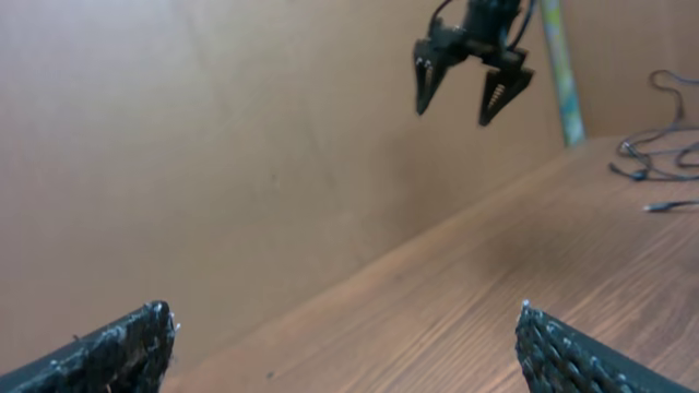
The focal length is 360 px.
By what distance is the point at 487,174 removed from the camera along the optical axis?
2.774 feet

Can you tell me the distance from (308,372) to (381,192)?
37.6 centimetres

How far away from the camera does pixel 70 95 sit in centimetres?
50.4

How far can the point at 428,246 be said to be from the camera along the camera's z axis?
2.278 feet

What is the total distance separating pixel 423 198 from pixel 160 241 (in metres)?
0.509

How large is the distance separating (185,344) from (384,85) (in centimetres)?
59.6

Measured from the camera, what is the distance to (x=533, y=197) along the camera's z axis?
0.732 metres

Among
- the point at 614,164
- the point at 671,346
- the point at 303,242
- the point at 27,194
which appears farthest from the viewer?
the point at 614,164

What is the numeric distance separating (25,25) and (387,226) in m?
0.647

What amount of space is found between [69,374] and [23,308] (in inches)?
23.89

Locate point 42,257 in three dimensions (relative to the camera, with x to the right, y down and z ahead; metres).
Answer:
(-0.438, 0.085, 0.498)

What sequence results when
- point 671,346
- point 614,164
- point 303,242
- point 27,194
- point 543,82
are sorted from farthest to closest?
point 543,82 → point 614,164 → point 303,242 → point 27,194 → point 671,346

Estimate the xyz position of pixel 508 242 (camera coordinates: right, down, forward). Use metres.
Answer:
(0.264, 0.077, 0.594)

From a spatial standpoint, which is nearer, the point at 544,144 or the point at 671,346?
the point at 671,346

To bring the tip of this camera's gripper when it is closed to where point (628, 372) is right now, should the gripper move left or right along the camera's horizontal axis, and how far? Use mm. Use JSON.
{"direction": "right", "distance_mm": 50}

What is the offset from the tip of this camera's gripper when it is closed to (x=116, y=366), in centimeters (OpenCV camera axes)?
(-4.8, 0.1, -2.3)

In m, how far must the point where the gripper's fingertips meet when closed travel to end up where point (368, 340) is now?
0.419

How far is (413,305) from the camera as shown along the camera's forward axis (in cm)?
52.2

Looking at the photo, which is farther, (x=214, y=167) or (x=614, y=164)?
(x=614, y=164)

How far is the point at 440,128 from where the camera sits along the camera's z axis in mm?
783

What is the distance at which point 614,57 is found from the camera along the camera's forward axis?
0.851 metres

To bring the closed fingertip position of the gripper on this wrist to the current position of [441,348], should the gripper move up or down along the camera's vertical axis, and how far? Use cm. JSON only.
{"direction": "down", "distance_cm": 14.5}

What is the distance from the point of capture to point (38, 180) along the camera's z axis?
493 mm

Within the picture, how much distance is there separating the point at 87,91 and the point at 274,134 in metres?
0.278

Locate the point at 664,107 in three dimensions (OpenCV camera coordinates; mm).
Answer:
(711, -203, 798)

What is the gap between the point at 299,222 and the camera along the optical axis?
25.81 inches

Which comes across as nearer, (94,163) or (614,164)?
(94,163)
